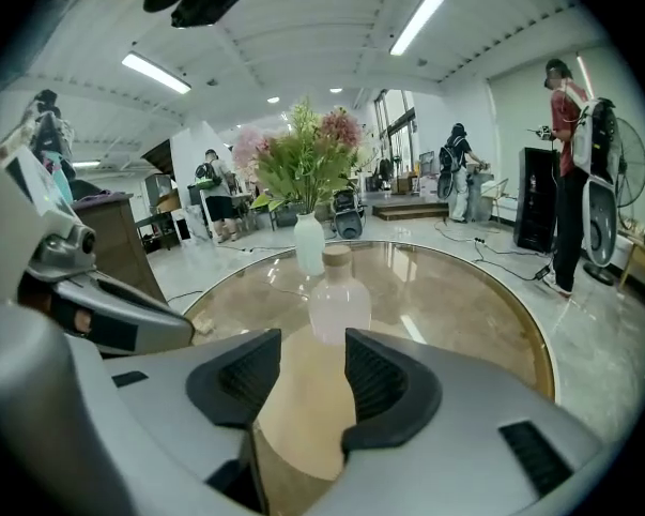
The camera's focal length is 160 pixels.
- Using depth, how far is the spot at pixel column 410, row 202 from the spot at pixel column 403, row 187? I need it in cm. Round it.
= 163
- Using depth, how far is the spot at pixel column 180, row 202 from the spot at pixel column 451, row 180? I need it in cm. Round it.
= 550
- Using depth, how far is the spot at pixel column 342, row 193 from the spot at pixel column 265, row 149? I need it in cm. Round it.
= 195
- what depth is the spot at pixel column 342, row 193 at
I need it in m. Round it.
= 2.01
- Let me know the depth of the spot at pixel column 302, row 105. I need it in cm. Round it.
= 20
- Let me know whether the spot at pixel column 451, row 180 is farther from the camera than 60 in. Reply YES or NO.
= YES.
